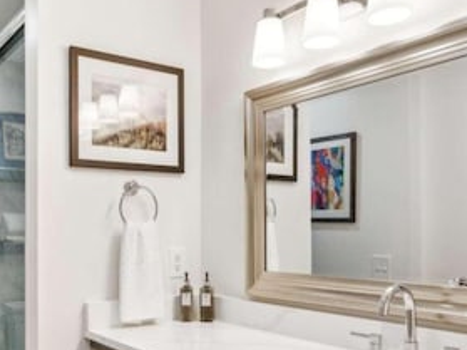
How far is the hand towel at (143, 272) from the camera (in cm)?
191.1
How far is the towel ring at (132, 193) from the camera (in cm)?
200.2
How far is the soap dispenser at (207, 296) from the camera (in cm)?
208.2
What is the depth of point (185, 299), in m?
2.096
